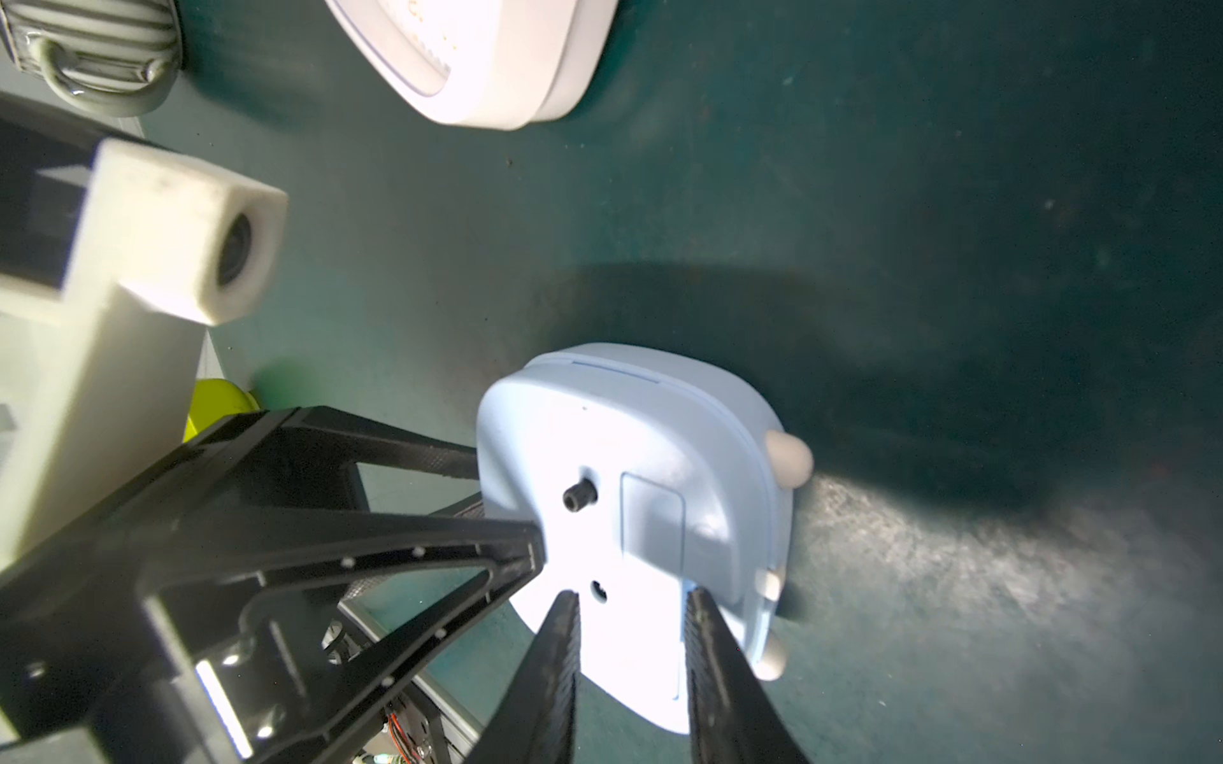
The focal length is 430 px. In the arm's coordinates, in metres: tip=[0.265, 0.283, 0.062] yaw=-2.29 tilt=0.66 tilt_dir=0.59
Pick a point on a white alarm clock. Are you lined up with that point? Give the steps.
White alarm clock: at (486, 62)
Where the gripper would land, going straight down: (656, 581)
Error right in the picture ≈ -0.045 m
Error up in the picture ≈ 0.111 m
Picture right, in the arm's axes = (cos(yaw), sin(yaw)) = (cos(-2.29), sin(-2.29)) = (-0.659, -0.752)
Picture up, in the arm's axes = (-sin(yaw), cos(yaw)) = (0.752, -0.659)
Move = error right · picture right + error up · picture up = -0.045 · (-0.659, -0.752) + 0.111 · (0.752, -0.659) = (0.113, -0.039) m
Target = tip + move = (0.265, 0.283) + (0.113, -0.039) = (0.378, 0.244) m
Distance to move = √(0.113² + (-0.039)²) = 0.120 m
Lined up (within 0.02 m)? 0.120 ≥ 0.02, so no
